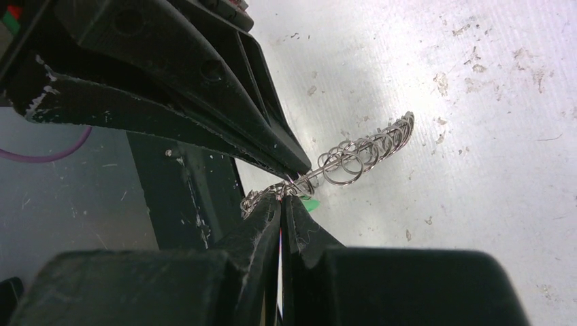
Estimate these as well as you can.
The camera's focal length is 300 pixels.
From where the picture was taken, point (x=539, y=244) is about 25.6 cm away.
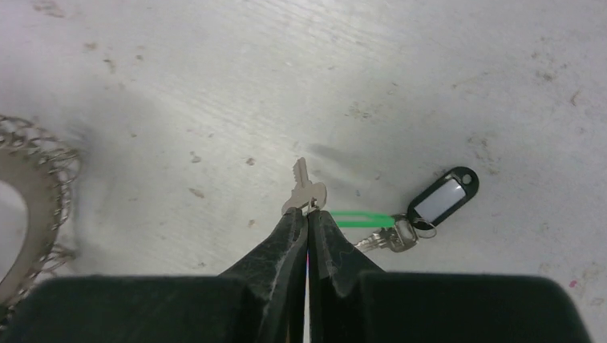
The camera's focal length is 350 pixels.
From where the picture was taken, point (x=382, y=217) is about 22.2 cm away.
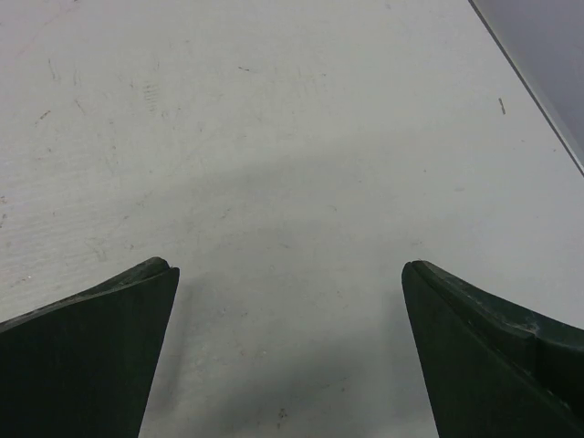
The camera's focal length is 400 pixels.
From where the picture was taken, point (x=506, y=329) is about 8.0 cm away.
